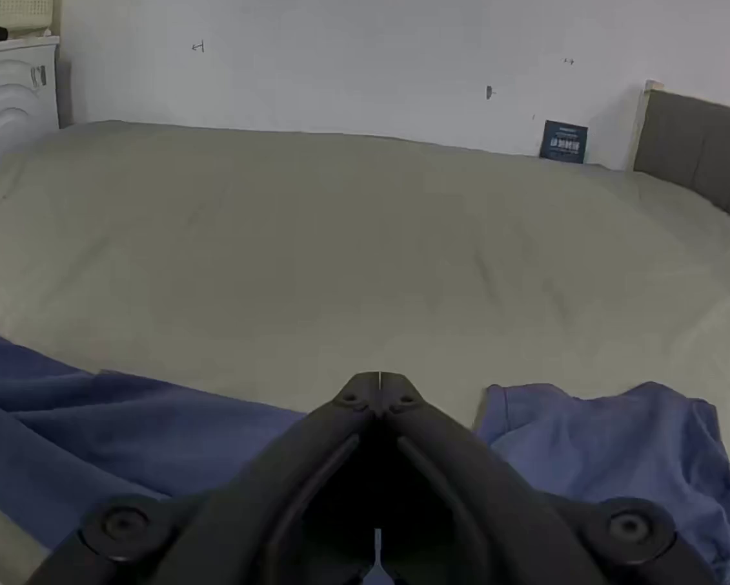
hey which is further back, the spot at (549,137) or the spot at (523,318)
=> It's the spot at (549,137).
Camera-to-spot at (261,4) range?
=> Around 86 cm.
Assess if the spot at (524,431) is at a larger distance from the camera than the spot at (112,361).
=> no
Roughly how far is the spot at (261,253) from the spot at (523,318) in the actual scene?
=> Roughly 29 cm in a straight line.
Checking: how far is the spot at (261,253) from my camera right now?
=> The spot at (261,253) sits about 41 cm away.
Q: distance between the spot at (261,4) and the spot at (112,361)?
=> Just about 112 cm.
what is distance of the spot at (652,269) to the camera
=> It's roughly 43 cm from the lens.
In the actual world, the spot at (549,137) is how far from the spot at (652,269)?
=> It comes to 82 cm.
